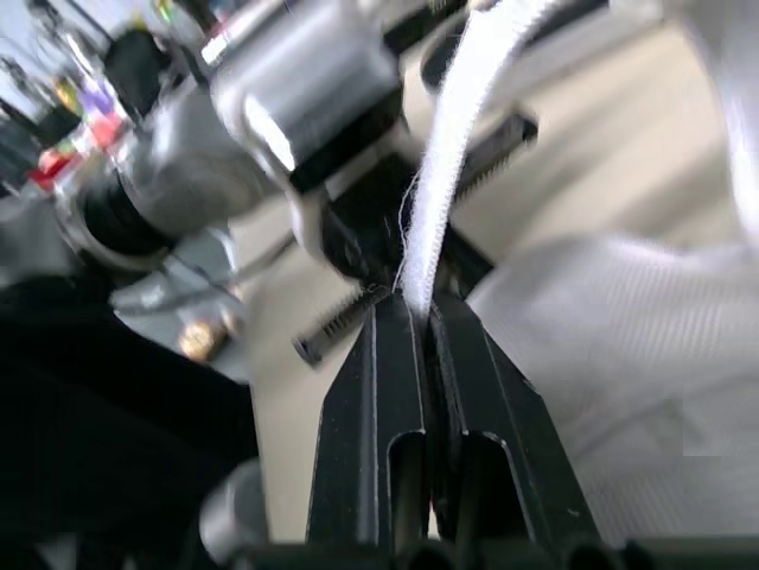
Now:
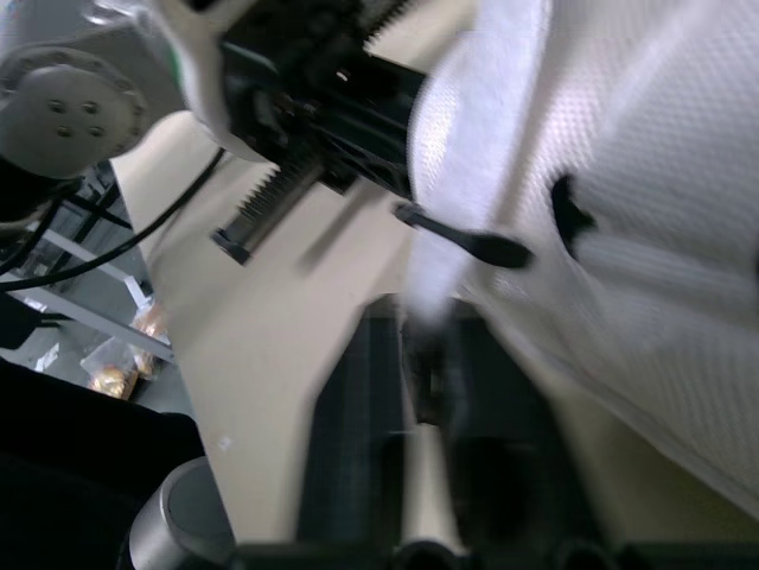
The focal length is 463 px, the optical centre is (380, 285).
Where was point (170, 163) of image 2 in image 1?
[274, 202]
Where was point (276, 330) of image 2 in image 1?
hidden
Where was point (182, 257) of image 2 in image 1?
[272, 304]
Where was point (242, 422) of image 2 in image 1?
[298, 483]
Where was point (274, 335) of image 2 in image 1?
hidden
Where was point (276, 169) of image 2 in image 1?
[355, 295]
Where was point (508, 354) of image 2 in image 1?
on the gripper
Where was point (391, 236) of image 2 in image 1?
hidden
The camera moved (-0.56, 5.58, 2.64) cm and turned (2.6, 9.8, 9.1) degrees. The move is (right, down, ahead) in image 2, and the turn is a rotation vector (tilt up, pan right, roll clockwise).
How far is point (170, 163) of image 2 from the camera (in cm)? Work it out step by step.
In image 1: (274, 202)
Lens distortion: small
Without the rotation = (274, 202) rotated by (-2.6, -9.8, -9.1) degrees = (177, 244)
Shift in y = 244 − 163 = 81 px
Pixels from centre = 244 − 285 = -41 px
Depth = (focal length × move down − pixels from centre × move ahead) ÷ shift = (463 × 5.58 − (-41) × 2.64) ÷ 81 = (2583.54 − (-108.24)) ÷ 81 = 2691.78 ÷ 81 = 33.2 cm
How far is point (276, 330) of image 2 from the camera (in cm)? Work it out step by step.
In image 1: hidden, so can't triangulate
Depth by eye ≈ 18.1 cm
